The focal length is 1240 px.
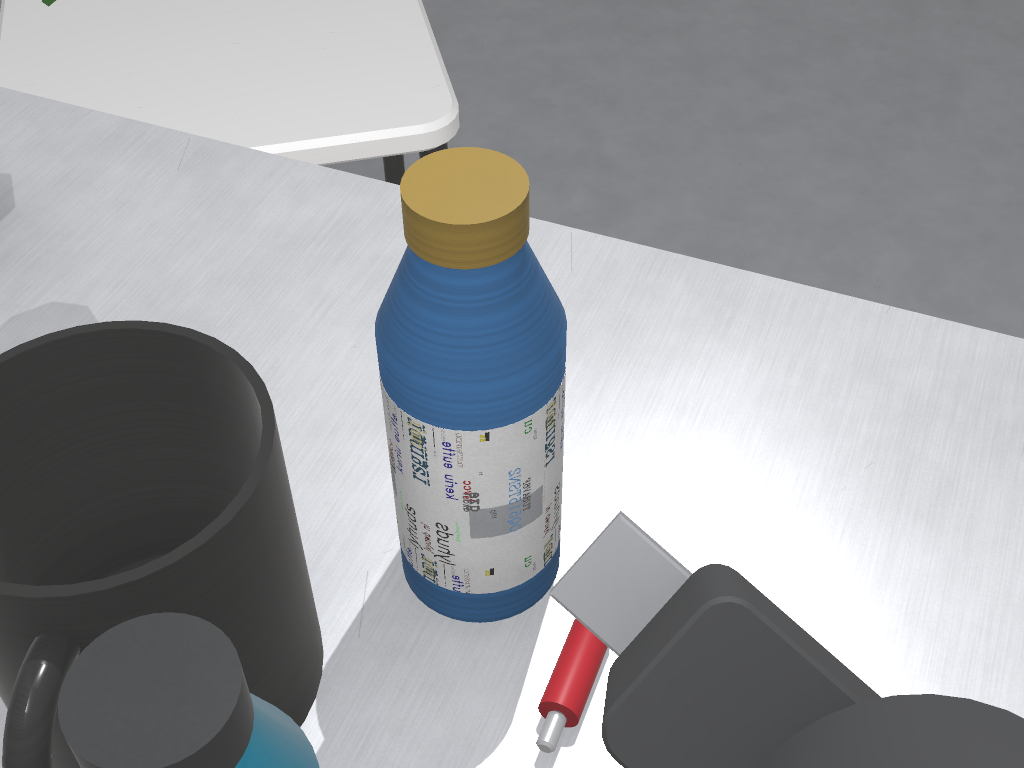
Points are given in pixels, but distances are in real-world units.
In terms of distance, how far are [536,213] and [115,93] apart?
0.74 m

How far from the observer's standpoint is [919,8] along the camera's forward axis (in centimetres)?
221.0

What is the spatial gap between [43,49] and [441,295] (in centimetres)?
111.1

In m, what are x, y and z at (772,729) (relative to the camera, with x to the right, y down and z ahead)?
(0.035, 0.047, 0.169)

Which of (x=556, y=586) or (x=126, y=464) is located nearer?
(x=556, y=586)

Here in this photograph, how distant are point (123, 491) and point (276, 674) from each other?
78mm

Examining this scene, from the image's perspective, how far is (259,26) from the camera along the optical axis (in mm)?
1283

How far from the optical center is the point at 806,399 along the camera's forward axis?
436 millimetres

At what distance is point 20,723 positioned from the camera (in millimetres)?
257

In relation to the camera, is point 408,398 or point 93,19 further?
point 93,19

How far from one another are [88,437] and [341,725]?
0.350ft

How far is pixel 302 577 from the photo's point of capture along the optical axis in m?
0.33

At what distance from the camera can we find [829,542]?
0.39m

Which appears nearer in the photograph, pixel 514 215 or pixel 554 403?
pixel 514 215

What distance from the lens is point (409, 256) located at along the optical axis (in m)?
0.30

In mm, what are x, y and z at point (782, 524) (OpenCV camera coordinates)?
(86, 45, 397)

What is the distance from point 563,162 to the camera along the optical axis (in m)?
1.89
